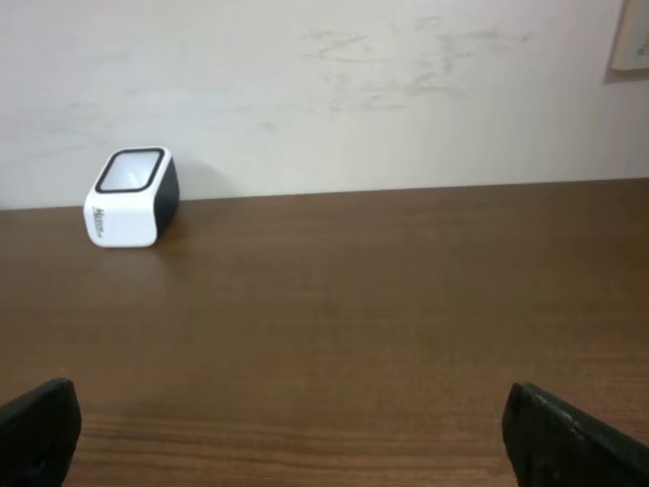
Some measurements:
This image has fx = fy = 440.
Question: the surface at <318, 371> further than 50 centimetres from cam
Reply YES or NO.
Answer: NO

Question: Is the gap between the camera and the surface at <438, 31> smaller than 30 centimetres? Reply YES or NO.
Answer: NO

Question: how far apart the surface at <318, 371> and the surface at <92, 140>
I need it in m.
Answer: It's about 0.487 metres.

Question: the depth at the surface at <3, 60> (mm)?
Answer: Maybe 548 millimetres.

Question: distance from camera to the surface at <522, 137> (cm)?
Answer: Roughly 60.1 centimetres from the viewpoint.

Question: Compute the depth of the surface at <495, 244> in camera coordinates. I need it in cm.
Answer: 49.0 centimetres from the camera.

